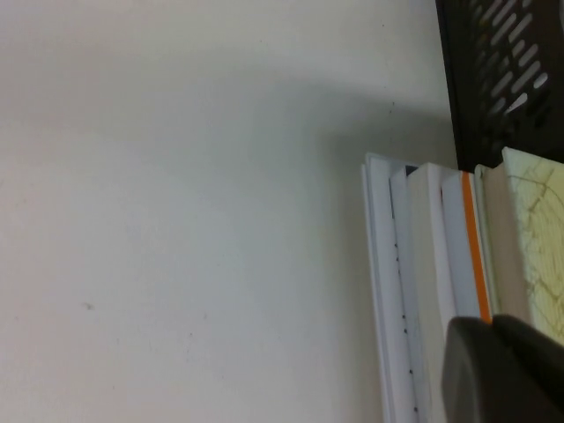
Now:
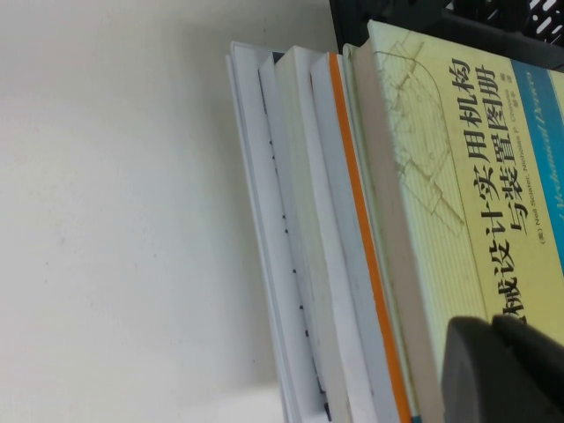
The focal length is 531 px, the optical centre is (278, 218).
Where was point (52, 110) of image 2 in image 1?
[181, 189]
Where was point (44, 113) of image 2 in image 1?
[174, 191]
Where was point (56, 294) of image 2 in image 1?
[163, 358]
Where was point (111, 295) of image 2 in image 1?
[210, 366]
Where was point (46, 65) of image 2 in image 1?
[181, 150]
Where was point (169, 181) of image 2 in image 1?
[273, 262]
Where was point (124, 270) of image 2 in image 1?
[224, 342]
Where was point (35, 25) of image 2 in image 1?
[176, 116]
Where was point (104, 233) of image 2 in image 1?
[210, 306]
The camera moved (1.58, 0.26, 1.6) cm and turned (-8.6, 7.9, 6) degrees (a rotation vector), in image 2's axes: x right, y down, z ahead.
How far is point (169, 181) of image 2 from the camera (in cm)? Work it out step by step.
Match in image 1: (273, 262)
Lens distortion: small
With the camera's turn undone = (273, 262) rotated by (8.6, -7.9, -6) degrees = (200, 186)
Disparity in x = 200 - 169 = 31 px
Pixels from centre = 200 - 278 = -78 px
Depth = (focal length * move right - pixels from centre * move ahead) / disparity = (531 * 1.58 - (-78) * 1.6) / 31 = (838.98 - (-124.8)) / 31 = 963.78 / 31 = 31.1 cm
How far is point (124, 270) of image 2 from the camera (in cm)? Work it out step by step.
Match in image 1: (224, 342)
Lens distortion: small
With the camera's turn undone = (224, 342) rotated by (8.6, -7.9, -6) degrees = (160, 271)
Disparity in x = 160 - 124 = 36 px
Pixels from centre = 160 - 278 = -118 px
Depth = (focal length * move right - pixels from centre * move ahead) / disparity = (531 * 1.58 - (-118) * 1.6) / 36 = (838.98 - (-188.8)) / 36 = 1027.78 / 36 = 28.5 cm
